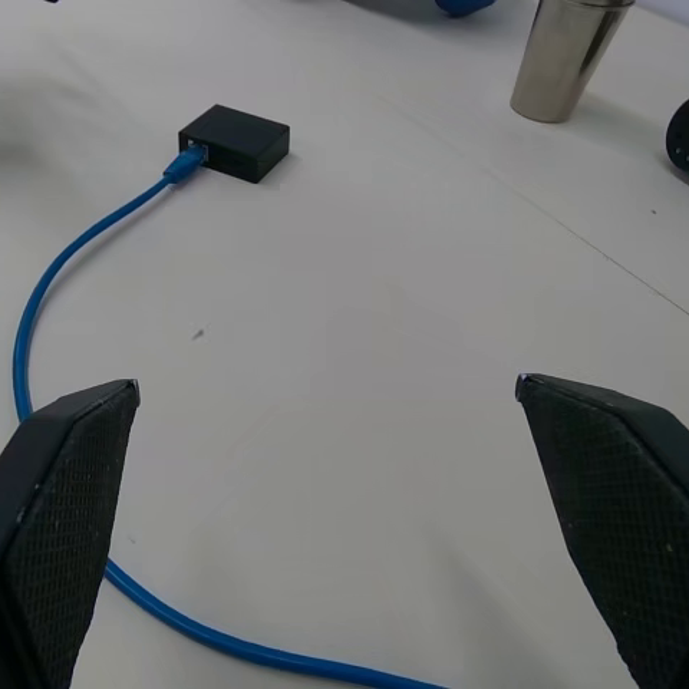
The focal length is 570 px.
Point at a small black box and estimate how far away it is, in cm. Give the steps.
Pixel: (246, 144)
Edges: (185, 128), (282, 157)
Apparent size = √((282 − 185)² + (157 − 128)²) = 101 px
Actual size ≈ 5.9 cm
Distance from the camera = focal length × actual size ÷ apparent size = 570 × 5.9 ÷ 101 = 33.3 cm
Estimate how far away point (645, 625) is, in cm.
6.9
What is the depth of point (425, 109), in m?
0.406
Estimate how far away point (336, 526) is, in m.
0.186
